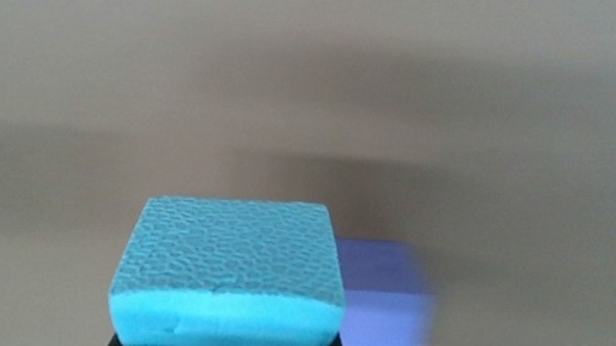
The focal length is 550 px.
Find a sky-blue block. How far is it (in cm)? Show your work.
Position in the image: (229, 291)
Edge pixels: (121, 340), (331, 340)
Span in pixels = 331 − 121 = 210 px
True span ≈ 5.3 cm
Depth = focal length × true span / span in pixels = 550 × 5.3 / 210 = 13.9 cm
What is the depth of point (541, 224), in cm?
34.7
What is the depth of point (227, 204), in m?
0.178
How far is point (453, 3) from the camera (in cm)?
30.3
